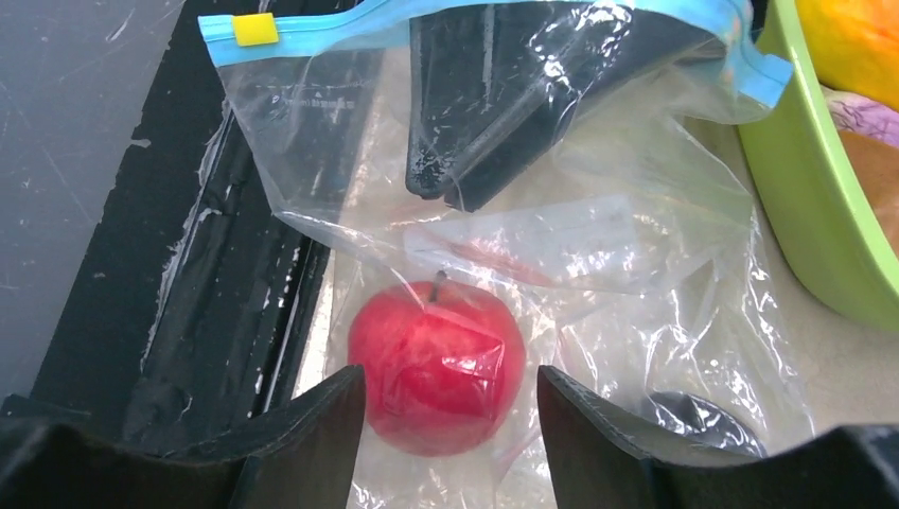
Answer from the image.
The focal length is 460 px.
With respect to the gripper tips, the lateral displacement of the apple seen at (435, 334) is 6 mm left.
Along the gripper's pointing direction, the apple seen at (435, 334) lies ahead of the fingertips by 26 mm.
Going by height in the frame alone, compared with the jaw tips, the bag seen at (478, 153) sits higher.
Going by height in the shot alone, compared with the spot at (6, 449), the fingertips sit higher.
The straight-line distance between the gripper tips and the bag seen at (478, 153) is 69 mm.
